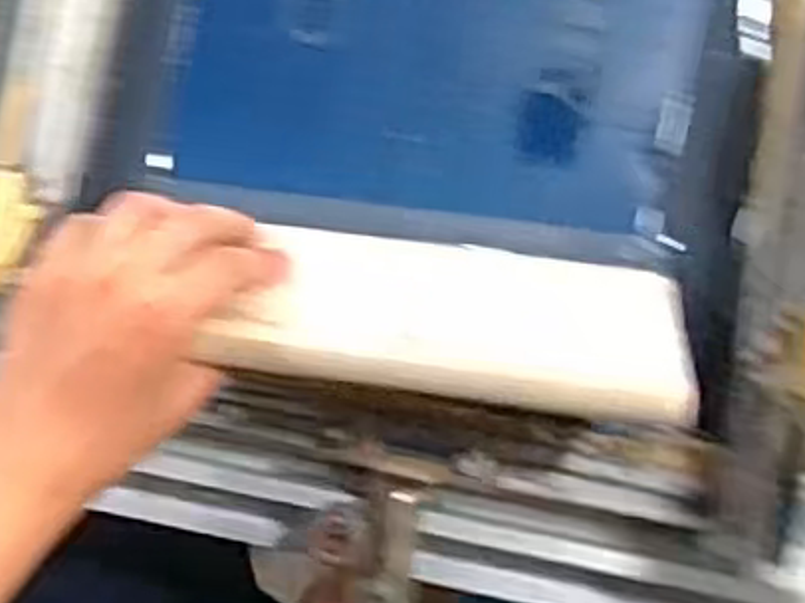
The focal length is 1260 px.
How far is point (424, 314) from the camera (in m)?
0.53
